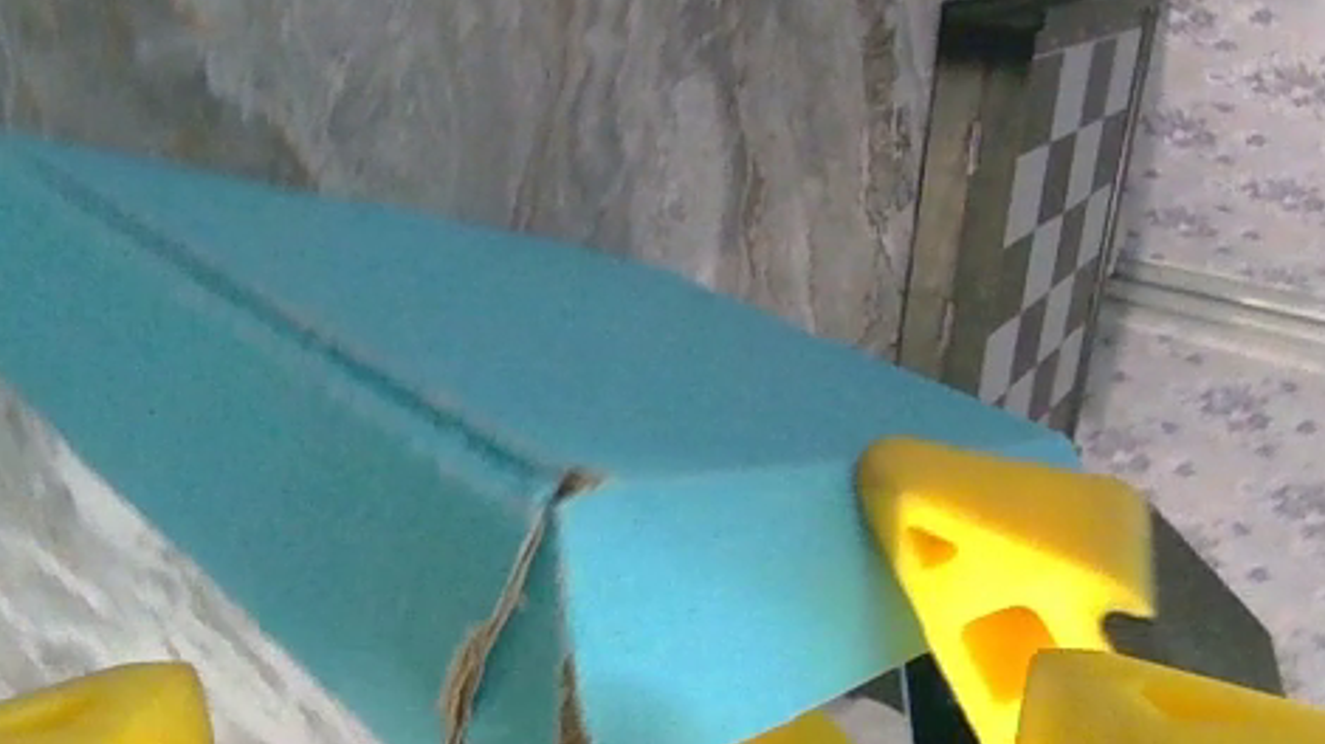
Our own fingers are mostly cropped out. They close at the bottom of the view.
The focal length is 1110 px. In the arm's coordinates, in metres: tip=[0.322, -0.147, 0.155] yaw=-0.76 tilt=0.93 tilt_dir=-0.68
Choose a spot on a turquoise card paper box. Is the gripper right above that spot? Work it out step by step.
Turquoise card paper box: at (522, 483)
Where the gripper would land: (430, 616)
Offset right in the picture: about 0.006 m
Offset up in the picture: about 0.014 m
Picture right, in the arm's axes = (cos(yaw), sin(yaw)) = (cos(-0.76), sin(-0.76)) = (0.725, -0.689)
Picture up, in the arm's axes = (-sin(yaw), cos(yaw)) = (0.689, 0.725)
Move = offset right * picture right + offset up * picture up = 0.006 * (0.725, -0.689) + 0.014 * (0.689, 0.725) = (0.014, 0.006) m
Target = tip + move = (0.322, -0.147) + (0.014, 0.006) = (0.336, -0.141) m
Length of the move = sqrt(0.014^2 + 0.006^2) = 0.015 m
Lined up (within 0.02 m)? 0.015 < 0.02, so yes
